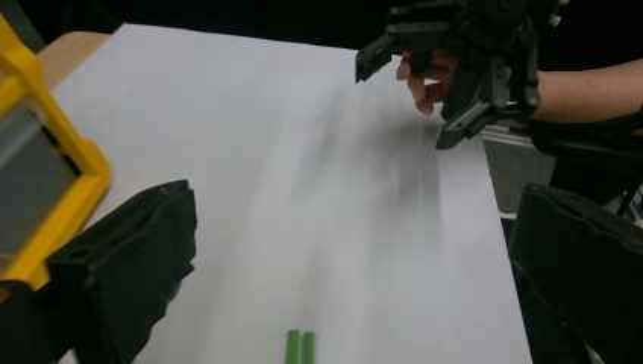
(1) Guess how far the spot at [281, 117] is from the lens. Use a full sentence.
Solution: Seen from the camera, the spot at [281, 117] lies at a depth of 0.371 m.
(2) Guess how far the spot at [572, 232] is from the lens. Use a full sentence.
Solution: Seen from the camera, the spot at [572, 232] lies at a depth of 0.068 m.
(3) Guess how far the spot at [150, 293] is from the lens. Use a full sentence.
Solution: Seen from the camera, the spot at [150, 293] lies at a depth of 0.074 m.
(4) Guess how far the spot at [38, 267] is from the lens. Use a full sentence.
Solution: Seen from the camera, the spot at [38, 267] lies at a depth of 0.227 m.
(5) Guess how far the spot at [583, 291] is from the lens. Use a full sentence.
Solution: Seen from the camera, the spot at [583, 291] lies at a depth of 0.066 m.
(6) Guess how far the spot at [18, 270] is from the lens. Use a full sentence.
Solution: Seen from the camera, the spot at [18, 270] lies at a depth of 0.220 m.
